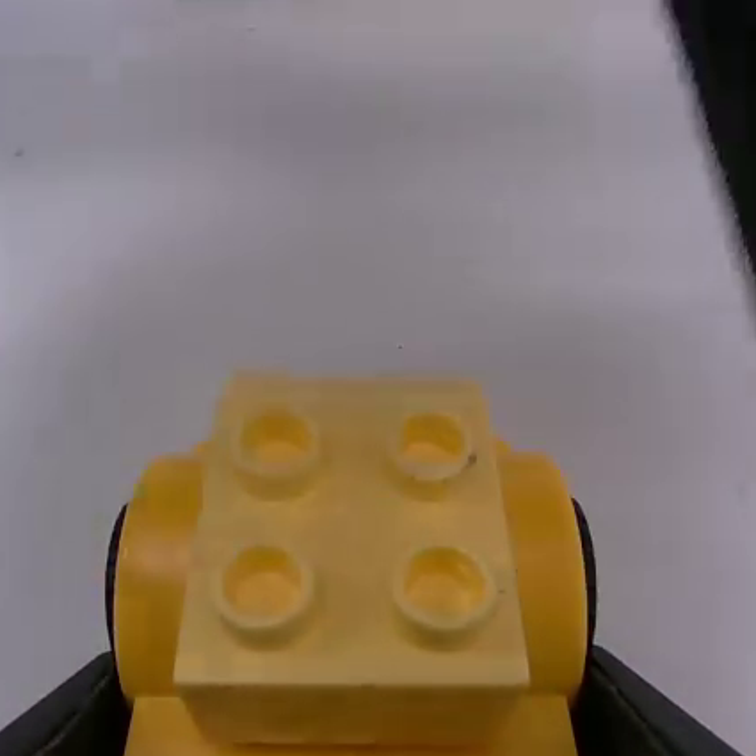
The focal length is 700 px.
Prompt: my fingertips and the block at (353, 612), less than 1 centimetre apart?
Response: No

